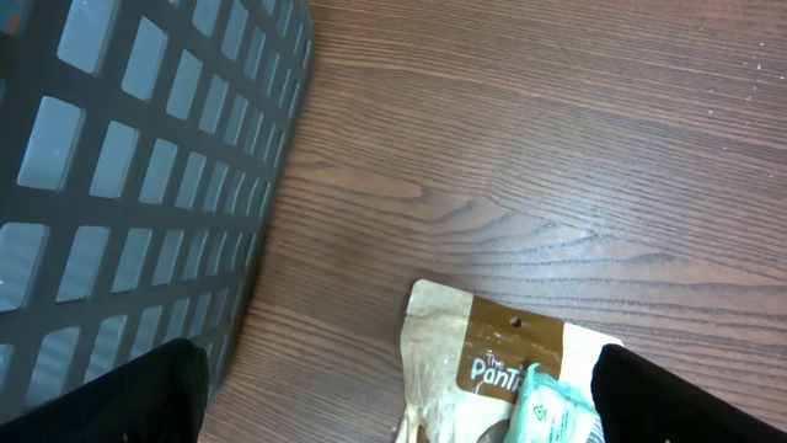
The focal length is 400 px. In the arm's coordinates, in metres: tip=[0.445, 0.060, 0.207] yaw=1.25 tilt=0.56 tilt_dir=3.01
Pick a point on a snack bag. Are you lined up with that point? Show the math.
Snack bag: pixel (474, 340)
Where the gripper would land: (424, 294)
Error right in the image ≈ 0.034 m
Error up in the image ≈ -0.030 m
Image right, in the arm's axes = (cos(yaw), sin(yaw)) = (cos(1.25), sin(1.25)) = (0.315, 0.949)
Image up, in the arm's axes = (-sin(yaw), cos(yaw)) = (-0.949, 0.315)
Move = error right × image right + error up × image up = 0.034 × (0.315, 0.949) + (-0.030) × (-0.949, 0.315) = (0.039, 0.023) m
Target = tip + move = (0.445, 0.060) + (0.039, 0.023) = (0.484, 0.083) m
Distance to move = √(0.039² + 0.023²) = 0.045 m
Lined up (within 0.02 m)? 0.045 ≥ 0.02, so no
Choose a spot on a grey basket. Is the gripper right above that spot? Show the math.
Grey basket: pixel (154, 86)
Where the gripper would land: (424, 294)
Error right in the image ≈ -0.091 m
Error up in the image ≈ 0.086 m
Image right, in the arm's axes = (cos(yaw), sin(yaw)) = (cos(1.25), sin(1.25)) = (0.315, 0.949)
Image up, in the arm's axes = (-sin(yaw), cos(yaw)) = (-0.949, 0.315)
Move = error right × image right + error up × image up = -0.091 × (0.315, 0.949) + 0.086 × (-0.949, 0.315) = (-0.110, -0.059) m
Target = tip + move = (0.445, 0.060) + (-0.110, -0.059) = (0.335, 0.001) m
Distance to move = √((-0.110)² + (-0.059)²) = 0.125 m
Lined up (within 0.02 m)? 0.125 ≥ 0.02, so no
